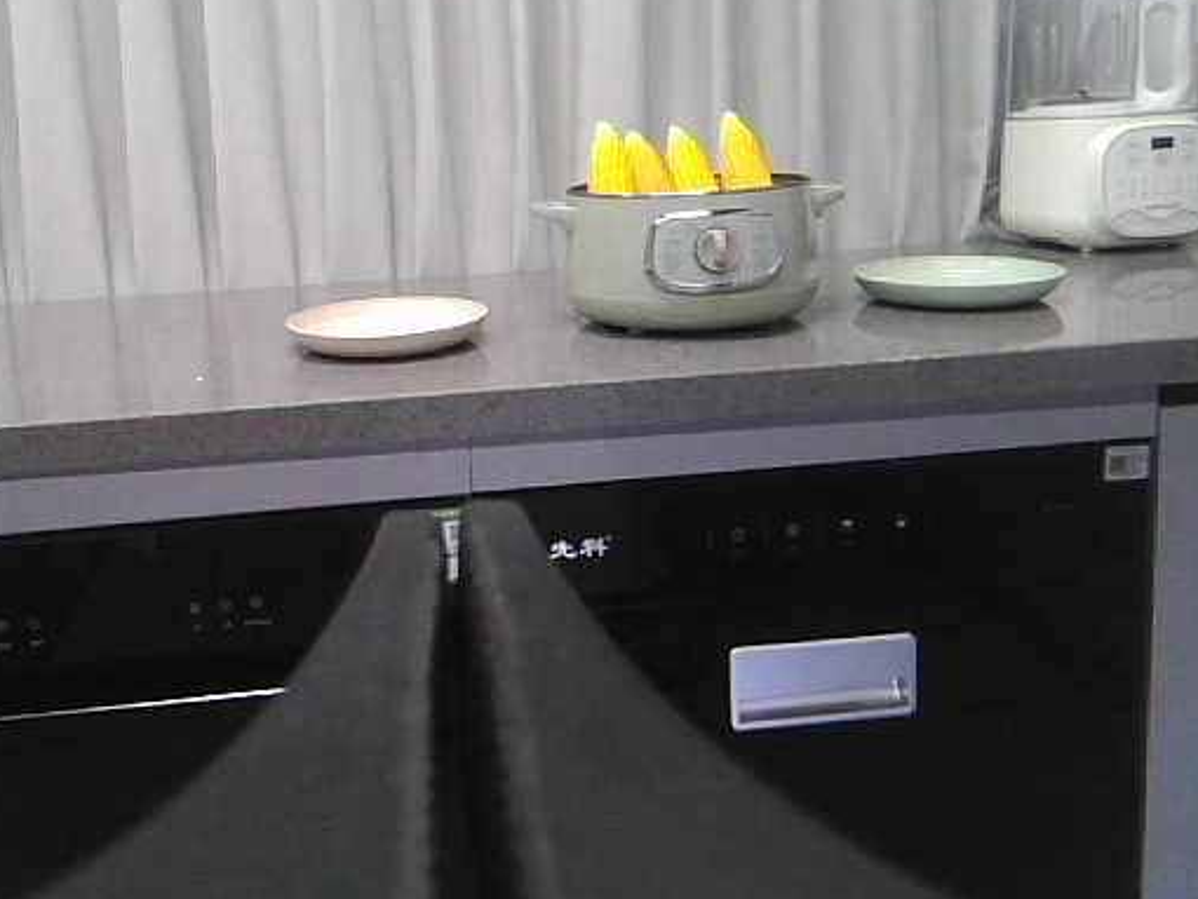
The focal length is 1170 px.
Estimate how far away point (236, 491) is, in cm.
93.0
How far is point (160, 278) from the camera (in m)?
1.527
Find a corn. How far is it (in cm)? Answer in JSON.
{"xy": [684, 153], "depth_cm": 121.1}
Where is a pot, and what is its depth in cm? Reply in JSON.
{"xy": [689, 259], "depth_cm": 102.8}
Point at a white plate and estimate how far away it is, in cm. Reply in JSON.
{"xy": [344, 341], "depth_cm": 103.9}
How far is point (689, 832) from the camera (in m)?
0.066
